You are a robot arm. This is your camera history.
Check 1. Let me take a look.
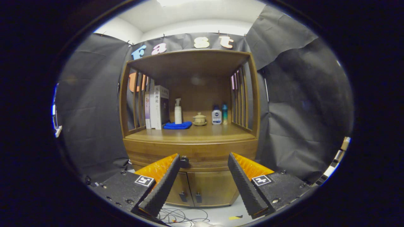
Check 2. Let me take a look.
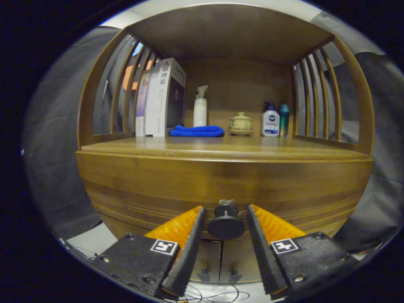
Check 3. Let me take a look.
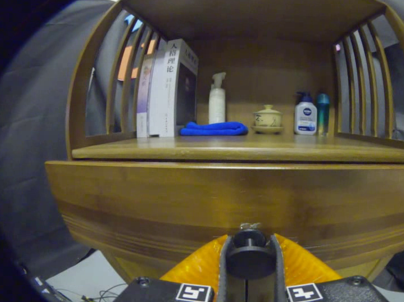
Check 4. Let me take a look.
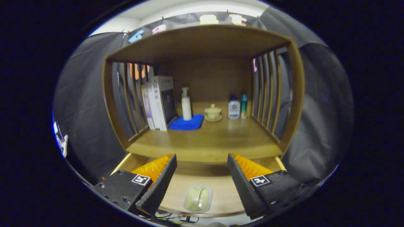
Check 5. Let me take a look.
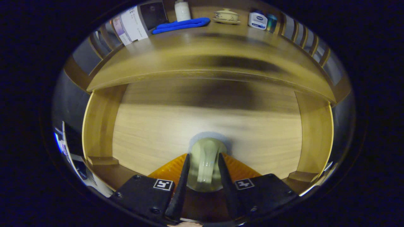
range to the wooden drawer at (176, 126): 195 mm.
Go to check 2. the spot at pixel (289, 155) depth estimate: 136 mm.
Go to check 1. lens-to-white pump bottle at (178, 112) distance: 640 mm.
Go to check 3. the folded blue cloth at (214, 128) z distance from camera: 394 mm.
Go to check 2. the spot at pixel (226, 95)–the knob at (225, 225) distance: 485 mm.
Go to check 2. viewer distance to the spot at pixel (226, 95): 466 mm.
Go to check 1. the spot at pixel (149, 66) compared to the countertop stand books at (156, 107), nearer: The spot at pixel (149, 66).
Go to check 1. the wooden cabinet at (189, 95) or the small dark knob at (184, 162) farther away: The wooden cabinet.
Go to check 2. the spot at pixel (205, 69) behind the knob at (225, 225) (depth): 347 mm.
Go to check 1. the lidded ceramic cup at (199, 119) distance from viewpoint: 613 mm.
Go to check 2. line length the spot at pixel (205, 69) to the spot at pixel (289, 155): 509 mm.
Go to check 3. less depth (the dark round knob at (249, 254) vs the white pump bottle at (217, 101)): The dark round knob.
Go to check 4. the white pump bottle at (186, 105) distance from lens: 515 mm.
